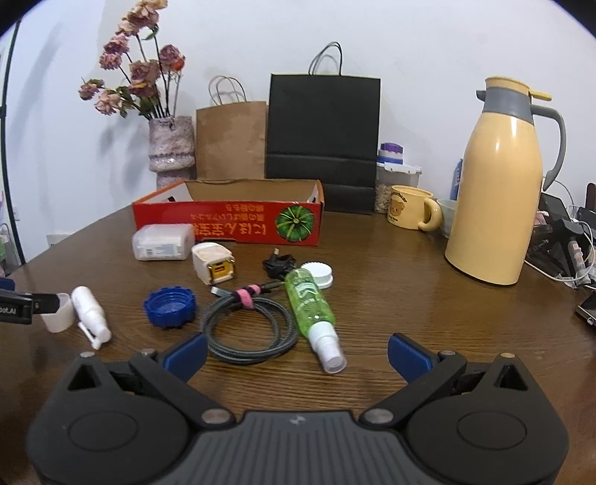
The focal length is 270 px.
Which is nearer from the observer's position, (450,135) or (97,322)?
(97,322)

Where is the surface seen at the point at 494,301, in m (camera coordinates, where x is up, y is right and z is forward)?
(-0.042, 0.263, 0.304)

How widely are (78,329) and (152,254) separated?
0.166 metres

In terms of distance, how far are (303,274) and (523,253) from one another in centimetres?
34.1

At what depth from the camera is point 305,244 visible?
43.6 cm

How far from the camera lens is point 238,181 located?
24.01 inches

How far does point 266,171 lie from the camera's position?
61.5 cm

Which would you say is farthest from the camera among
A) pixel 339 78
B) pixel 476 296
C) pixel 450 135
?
pixel 450 135

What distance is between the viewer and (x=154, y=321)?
0.235m

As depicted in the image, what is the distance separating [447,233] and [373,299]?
12.29 inches

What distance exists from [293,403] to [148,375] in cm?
13.5

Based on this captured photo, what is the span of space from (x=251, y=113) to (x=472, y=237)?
1.874ft

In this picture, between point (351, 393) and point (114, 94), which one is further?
point (114, 94)

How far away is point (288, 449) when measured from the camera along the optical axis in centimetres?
4.6

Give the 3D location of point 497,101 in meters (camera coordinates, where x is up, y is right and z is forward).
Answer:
(0.242, 0.286, 0.265)

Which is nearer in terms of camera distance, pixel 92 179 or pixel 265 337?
pixel 265 337

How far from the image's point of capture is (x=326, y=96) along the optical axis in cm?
52.7

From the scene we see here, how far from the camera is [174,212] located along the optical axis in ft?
1.359

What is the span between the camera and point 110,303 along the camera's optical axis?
0.272m

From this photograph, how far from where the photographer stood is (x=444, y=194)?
2.263 feet

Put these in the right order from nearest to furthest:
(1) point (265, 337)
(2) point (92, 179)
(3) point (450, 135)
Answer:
(1) point (265, 337) < (3) point (450, 135) < (2) point (92, 179)

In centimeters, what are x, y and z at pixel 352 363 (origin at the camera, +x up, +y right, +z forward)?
(-7.8, 4.4, 21.9)

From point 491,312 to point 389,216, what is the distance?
34.2cm
